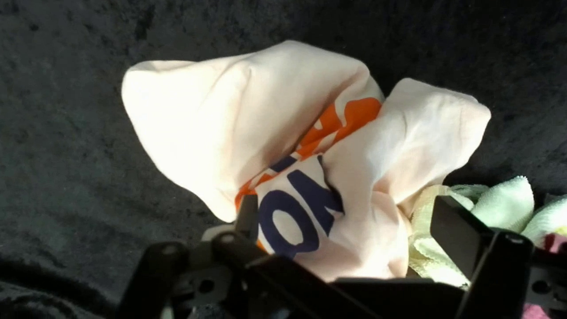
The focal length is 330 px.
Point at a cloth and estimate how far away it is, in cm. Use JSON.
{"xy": [270, 123], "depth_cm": 18.0}
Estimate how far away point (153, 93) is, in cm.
18.6
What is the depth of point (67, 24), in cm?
19.0
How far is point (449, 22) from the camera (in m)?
0.209
